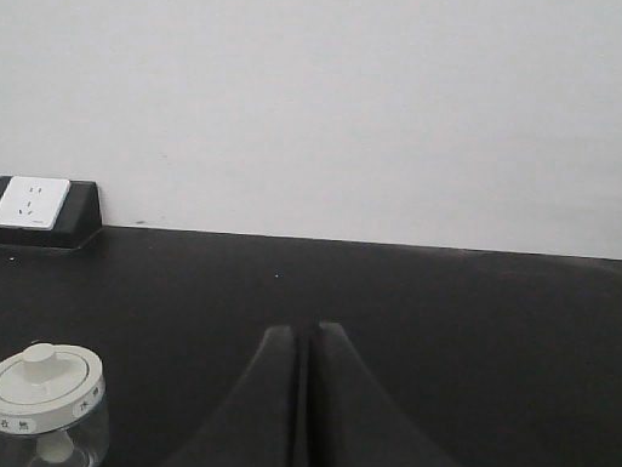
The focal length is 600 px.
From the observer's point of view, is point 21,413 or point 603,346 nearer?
point 21,413

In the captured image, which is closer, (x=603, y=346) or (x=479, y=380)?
(x=479, y=380)

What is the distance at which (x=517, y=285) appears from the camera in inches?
29.99

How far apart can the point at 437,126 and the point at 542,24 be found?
0.17 m

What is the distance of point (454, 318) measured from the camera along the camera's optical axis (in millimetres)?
681

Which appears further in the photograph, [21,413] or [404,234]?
[404,234]

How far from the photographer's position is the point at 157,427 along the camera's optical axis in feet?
1.64

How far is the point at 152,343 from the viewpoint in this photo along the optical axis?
0.61 metres

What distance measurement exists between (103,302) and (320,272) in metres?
0.27

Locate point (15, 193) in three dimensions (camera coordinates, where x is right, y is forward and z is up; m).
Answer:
(-0.414, 0.834, 0.056)

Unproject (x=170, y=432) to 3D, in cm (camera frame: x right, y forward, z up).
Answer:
(-11.5, 49.5, -16.3)

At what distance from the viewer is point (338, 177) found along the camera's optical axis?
0.83 m

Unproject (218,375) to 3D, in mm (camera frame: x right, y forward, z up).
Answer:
(-87, 566, -134)

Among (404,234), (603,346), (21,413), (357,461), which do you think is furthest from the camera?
(404,234)

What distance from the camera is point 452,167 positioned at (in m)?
0.82

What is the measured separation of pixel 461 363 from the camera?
1.973 feet

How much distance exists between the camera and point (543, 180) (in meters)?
0.81

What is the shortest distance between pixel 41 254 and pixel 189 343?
30.3 cm

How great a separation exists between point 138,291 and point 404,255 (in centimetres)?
35.7

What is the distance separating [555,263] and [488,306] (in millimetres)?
177

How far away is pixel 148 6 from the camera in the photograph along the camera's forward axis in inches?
29.94

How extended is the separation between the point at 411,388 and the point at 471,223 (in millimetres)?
353

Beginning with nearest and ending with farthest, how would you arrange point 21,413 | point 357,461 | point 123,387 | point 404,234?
point 357,461, point 21,413, point 123,387, point 404,234
